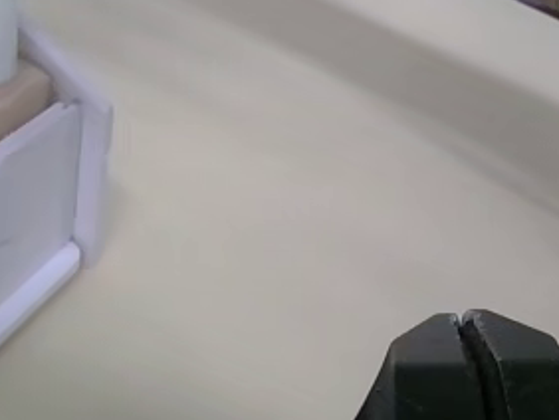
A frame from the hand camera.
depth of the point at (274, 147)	36.6 cm.
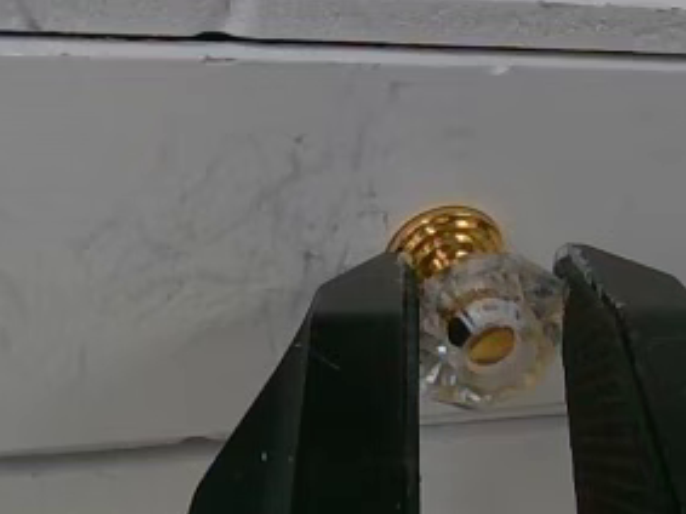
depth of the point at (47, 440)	11.1 cm.
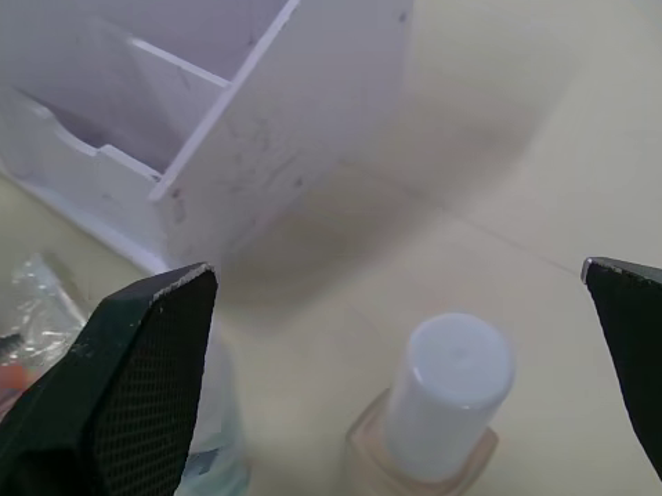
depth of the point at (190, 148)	20.2 cm.
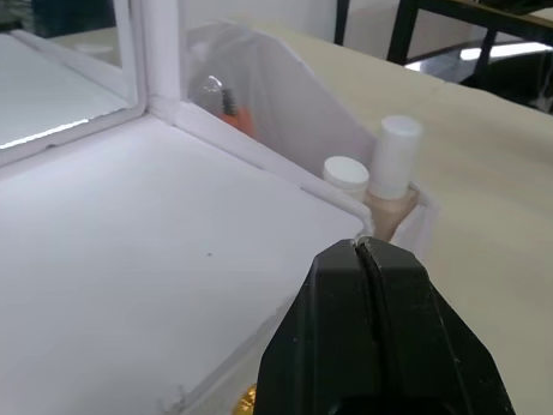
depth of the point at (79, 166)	20.0 cm.
